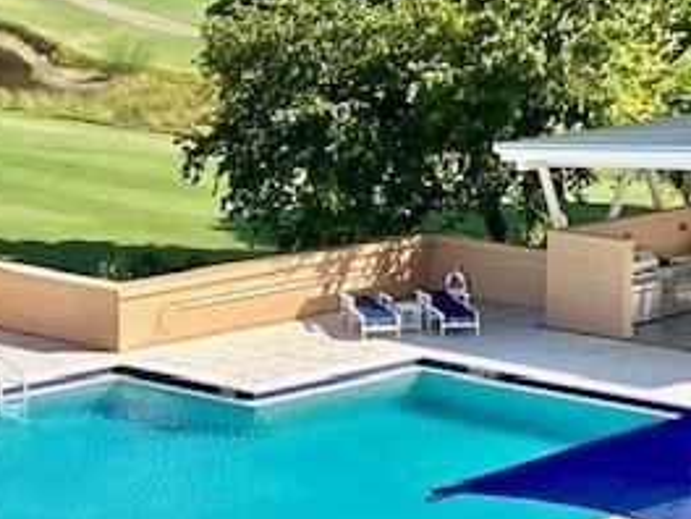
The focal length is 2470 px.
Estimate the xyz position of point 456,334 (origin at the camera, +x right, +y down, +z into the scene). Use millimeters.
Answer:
(1367, 920, 30495)

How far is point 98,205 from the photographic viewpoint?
4069 cm

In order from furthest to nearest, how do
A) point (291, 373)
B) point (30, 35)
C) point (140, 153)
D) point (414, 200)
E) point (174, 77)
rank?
point (30, 35) > point (174, 77) > point (140, 153) > point (414, 200) > point (291, 373)

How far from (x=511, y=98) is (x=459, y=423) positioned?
6.30 metres

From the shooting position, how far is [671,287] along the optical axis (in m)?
31.3

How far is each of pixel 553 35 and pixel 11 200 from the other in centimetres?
1179

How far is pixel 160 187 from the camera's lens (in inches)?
1704

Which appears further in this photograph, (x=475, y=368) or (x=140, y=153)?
(x=140, y=153)

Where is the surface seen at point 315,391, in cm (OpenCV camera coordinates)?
(-34, 149, 2792)

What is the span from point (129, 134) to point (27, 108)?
238 inches

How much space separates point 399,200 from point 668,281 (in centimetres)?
411

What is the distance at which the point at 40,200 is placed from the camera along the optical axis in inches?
1604

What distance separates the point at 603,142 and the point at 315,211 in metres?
4.91

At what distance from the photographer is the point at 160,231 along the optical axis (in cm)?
3877

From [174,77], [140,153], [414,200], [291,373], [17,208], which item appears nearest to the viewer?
[291,373]

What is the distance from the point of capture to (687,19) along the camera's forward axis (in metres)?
38.2

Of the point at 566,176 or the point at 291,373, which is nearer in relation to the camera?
the point at 291,373

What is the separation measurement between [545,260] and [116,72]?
123 ft

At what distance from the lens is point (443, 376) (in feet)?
94.4

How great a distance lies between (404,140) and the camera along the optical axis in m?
32.9

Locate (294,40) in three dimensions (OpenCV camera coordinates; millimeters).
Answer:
(-669, -2844, 32319)

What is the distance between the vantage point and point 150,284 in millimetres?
29478

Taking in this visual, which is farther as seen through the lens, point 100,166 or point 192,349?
point 100,166
